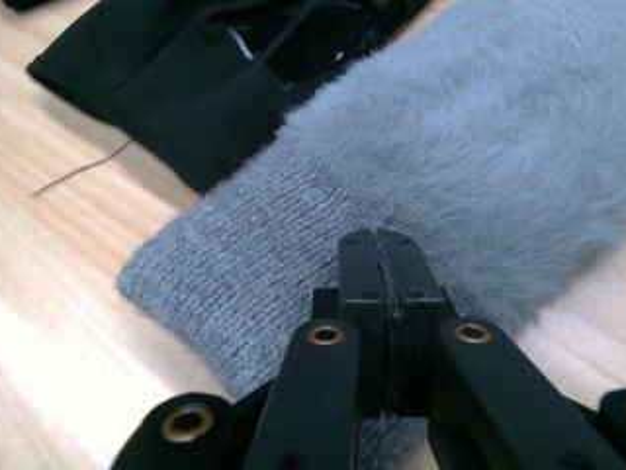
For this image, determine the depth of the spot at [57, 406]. 0.127 m.
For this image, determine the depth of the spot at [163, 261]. 0.110 m.
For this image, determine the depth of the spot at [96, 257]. 0.145 m.
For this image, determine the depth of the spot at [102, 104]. 0.151 m.
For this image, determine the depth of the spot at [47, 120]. 0.169 m.
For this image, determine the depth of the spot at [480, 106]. 0.142 m.
